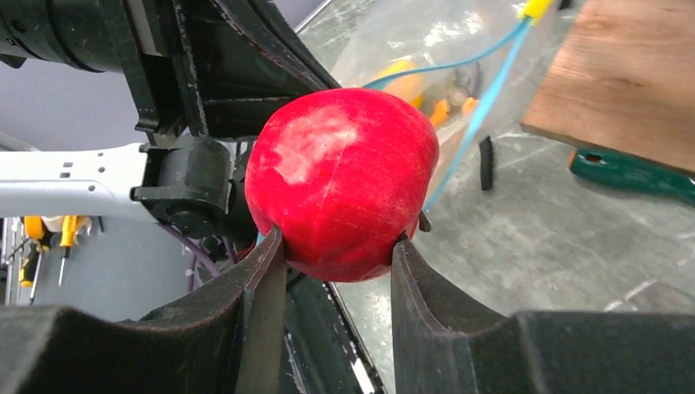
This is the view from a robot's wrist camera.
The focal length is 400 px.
Going by depth from the camera, is the surface at (404,267) the nearer one relative to the surface at (321,23)? Answer yes or no. -> Yes
Going by depth from the camera, is the surface at (393,238) the nearer one relative to the surface at (540,81)? Answer yes or no. -> Yes
Going by depth from the camera, is the surface at (489,139) the nearer one relative to the surface at (181,15)? Answer yes or no. -> No
Checking: how far is the surface at (489,139) from the surface at (181,15) in mm? -> 283mm
Need depth of the surface at (306,382) from the camera. Measure in mm. -> 372mm
what's the real distance the surface at (540,81) to the surface at (321,23)
Measure in mm. -> 325mm
